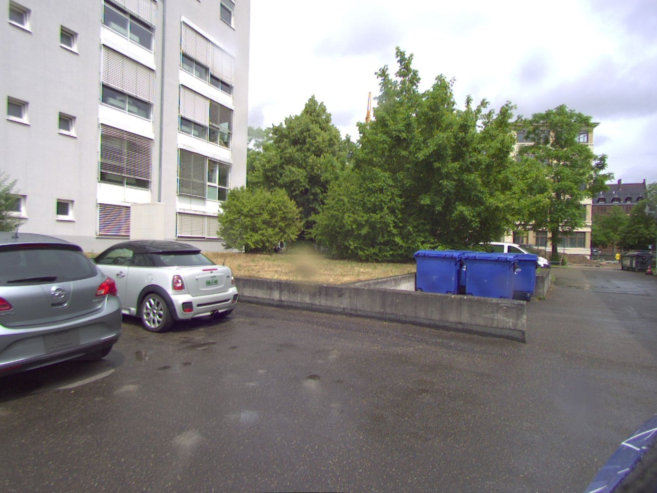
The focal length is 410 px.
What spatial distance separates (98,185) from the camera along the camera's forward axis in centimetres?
1597

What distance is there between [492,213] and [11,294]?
15.8m

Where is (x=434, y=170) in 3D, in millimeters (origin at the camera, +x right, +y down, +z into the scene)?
(3941, -2725, 15458)

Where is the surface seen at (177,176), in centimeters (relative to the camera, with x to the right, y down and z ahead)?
(-751, -335, 1986)

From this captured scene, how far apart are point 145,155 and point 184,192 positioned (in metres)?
2.81

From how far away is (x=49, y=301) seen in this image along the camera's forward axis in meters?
3.76

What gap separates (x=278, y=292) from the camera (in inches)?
324

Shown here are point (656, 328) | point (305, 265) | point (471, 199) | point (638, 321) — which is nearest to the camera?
point (656, 328)

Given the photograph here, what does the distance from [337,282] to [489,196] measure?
1156 centimetres

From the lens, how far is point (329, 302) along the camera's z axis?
7.67 meters

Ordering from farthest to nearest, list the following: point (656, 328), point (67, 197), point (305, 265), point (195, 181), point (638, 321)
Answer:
point (195, 181), point (67, 197), point (305, 265), point (638, 321), point (656, 328)

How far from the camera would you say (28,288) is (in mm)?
3625

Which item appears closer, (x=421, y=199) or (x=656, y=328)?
(x=656, y=328)

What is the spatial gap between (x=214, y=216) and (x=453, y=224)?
1262cm

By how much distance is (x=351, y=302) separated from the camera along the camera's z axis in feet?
24.4

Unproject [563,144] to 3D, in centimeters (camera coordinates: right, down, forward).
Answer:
(2232, -936, 3998)

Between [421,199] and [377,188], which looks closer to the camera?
[421,199]

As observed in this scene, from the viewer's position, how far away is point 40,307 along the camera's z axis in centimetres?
367

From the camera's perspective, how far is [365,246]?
630 inches

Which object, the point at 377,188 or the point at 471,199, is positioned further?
the point at 471,199

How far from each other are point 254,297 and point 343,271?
3.59 metres

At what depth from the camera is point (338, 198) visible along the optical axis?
1649 cm

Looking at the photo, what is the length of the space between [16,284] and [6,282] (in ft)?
0.38
